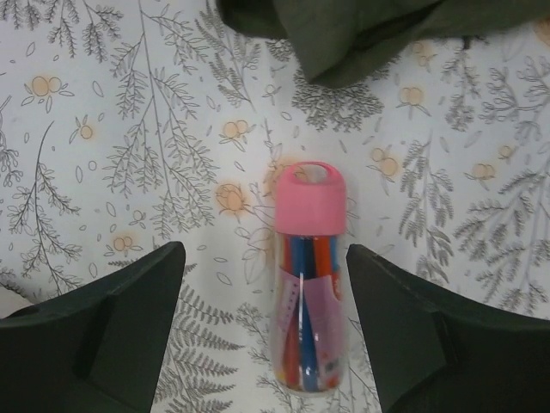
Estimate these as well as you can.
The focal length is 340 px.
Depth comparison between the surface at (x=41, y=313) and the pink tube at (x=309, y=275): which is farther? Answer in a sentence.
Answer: For the surface at (x=41, y=313) versus the pink tube at (x=309, y=275), the deeper object is the pink tube at (x=309, y=275).
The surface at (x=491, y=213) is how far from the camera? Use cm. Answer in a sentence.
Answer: The estimated depth of the surface at (x=491, y=213) from the camera is 22.3 cm.
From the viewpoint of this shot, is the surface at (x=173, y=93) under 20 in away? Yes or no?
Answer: yes
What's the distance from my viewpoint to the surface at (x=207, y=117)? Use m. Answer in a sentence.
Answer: Seen from the camera, the surface at (x=207, y=117) lies at a depth of 0.222 m.
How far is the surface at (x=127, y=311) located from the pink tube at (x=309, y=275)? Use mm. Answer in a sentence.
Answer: From the surface at (x=127, y=311) to the pink tube at (x=309, y=275) it is 114 mm.
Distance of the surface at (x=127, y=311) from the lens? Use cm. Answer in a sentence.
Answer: Seen from the camera, the surface at (x=127, y=311) lies at a depth of 9.3 cm.
